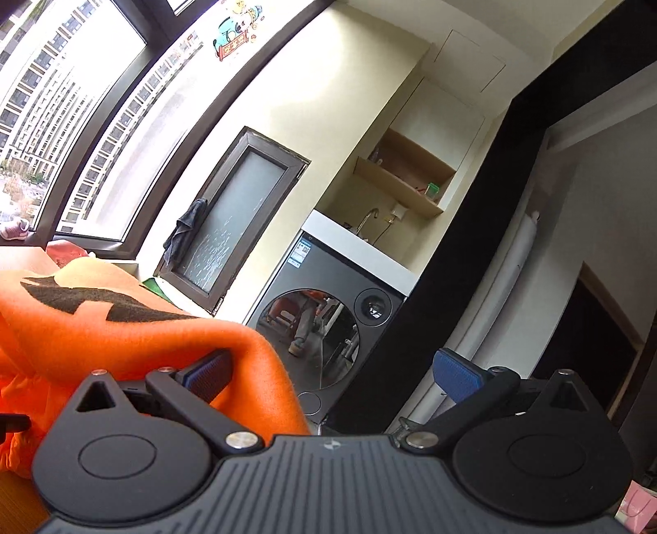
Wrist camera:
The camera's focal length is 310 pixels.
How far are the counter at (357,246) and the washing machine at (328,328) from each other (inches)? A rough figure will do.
It comes to 17 in.
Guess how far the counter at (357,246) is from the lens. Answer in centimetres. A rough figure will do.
Its depth is about 155 cm.
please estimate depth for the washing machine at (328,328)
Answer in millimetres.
Depth: 1521 mm.
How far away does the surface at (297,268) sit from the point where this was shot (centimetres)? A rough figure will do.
I'd say 150 cm.
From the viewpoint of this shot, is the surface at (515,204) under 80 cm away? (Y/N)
N.
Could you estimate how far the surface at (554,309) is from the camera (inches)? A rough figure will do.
Roughly 87 in from the viewpoint.
